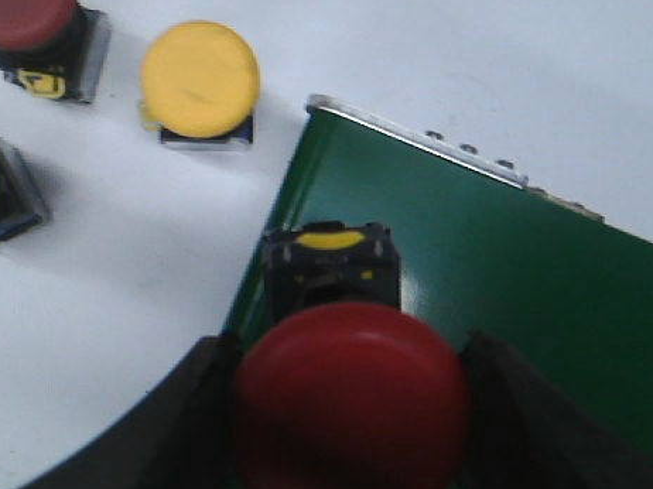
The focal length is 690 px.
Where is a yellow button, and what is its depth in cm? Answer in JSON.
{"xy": [199, 69], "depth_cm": 22.4}
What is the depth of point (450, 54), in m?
0.316
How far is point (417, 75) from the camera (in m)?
0.313
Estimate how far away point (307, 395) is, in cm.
11.1
